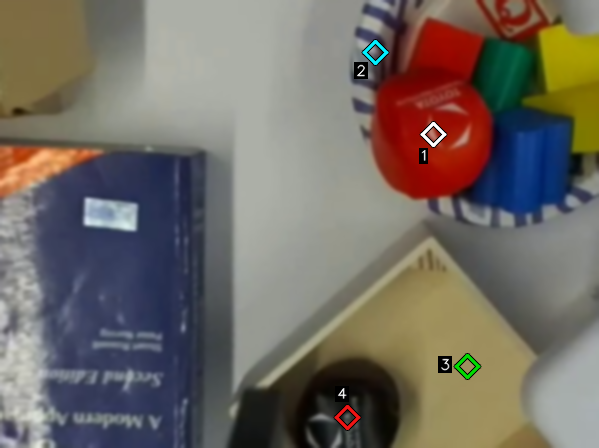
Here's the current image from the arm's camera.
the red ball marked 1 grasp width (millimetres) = 54
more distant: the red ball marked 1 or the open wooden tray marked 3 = open wooden tray
